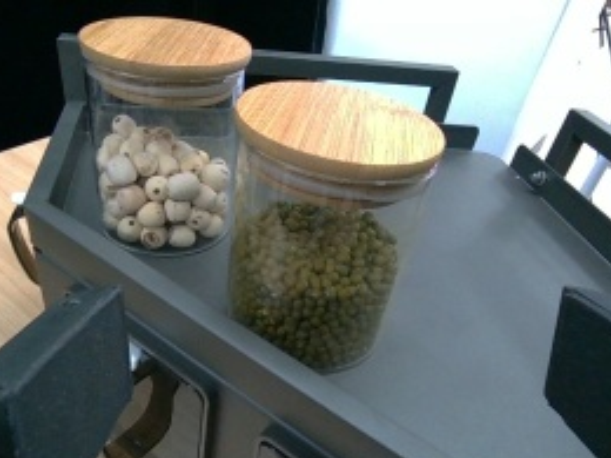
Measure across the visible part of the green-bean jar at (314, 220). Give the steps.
Real size ≈ 5.8 cm
Edge pixels: (235, 193), (404, 252)
Apparent size = √((404 − 235)² + (252 − 193)²) = 179 px
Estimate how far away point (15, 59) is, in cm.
114.4
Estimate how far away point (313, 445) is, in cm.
16.8
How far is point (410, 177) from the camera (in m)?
0.144
